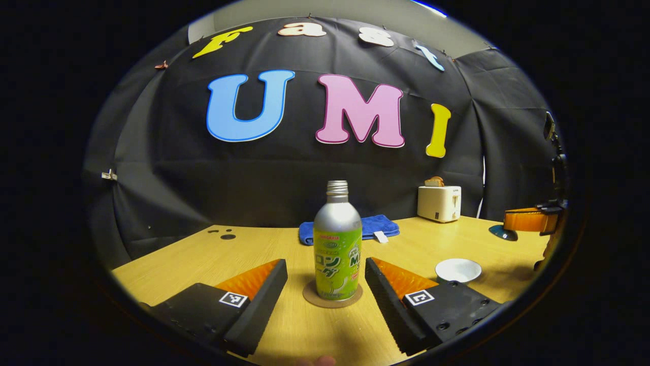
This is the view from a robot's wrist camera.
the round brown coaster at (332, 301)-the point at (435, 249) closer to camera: round brown coaster at (332, 301)
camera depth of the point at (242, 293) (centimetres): 7.1
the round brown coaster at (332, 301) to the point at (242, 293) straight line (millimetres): 163
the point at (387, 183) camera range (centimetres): 62.5
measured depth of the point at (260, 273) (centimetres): 10.2
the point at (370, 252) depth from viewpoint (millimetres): 340
